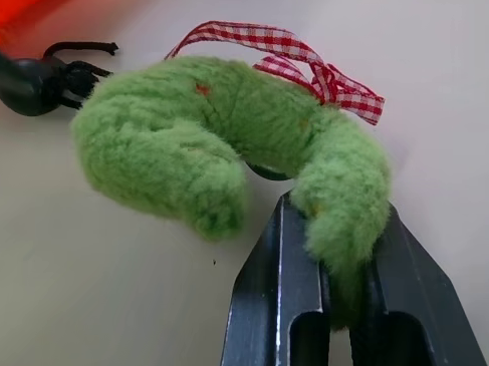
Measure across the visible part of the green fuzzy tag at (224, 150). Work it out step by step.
True size ≈ 6.1 cm
Opposite edges: (92, 94), (386, 220)
Apparent size = sqrt((386 - 92)^2 + (220 - 94)^2) = 320 px
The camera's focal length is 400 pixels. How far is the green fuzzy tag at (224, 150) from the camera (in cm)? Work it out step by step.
Depth = focal length * true size / apparent size = 400 * 6.1 / 320 = 7.6 cm
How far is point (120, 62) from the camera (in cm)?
14.5
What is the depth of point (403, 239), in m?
0.069
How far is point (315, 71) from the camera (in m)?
0.095
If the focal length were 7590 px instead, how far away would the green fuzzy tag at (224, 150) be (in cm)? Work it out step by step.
Depth = focal length * true size / apparent size = 7590 * 6.1 / 320 = 144.7 cm
